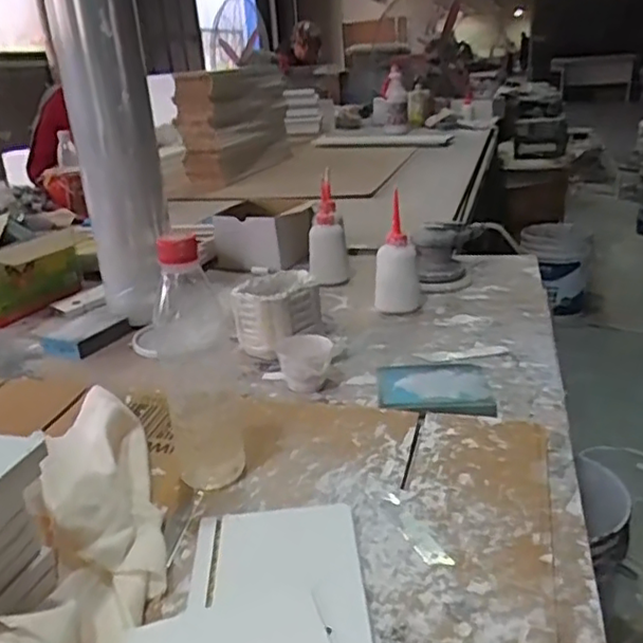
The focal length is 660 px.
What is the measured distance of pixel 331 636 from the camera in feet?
1.347

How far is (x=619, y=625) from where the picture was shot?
1.366m

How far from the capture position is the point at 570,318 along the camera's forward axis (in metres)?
2.756

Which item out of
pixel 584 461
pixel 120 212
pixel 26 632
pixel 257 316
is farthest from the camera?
pixel 584 461

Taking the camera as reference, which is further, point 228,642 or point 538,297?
point 538,297

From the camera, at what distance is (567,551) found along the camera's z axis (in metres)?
0.494

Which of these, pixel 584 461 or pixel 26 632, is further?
pixel 584 461

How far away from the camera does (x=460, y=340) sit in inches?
33.59

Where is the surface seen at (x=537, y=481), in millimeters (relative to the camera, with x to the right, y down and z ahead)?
(183, 135, 561)

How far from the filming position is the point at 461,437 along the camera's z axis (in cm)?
62.0

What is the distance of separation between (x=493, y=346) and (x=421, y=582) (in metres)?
0.412

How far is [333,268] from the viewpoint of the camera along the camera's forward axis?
1086mm

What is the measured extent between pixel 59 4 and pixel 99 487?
610 millimetres

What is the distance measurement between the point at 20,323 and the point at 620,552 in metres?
1.046

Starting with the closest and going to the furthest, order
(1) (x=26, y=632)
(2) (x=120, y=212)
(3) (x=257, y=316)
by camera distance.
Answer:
1. (1) (x=26, y=632)
2. (3) (x=257, y=316)
3. (2) (x=120, y=212)

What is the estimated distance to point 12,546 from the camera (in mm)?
416

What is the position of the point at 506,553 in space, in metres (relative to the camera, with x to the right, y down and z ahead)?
(0.134, 0.169, 0.483)

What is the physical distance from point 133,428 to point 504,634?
1.276ft

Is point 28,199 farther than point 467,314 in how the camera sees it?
Yes

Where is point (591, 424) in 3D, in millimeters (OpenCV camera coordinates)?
(850, 324, 2087)

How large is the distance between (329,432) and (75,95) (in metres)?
0.553

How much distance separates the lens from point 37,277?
3.500ft

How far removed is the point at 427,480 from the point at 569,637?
0.573ft
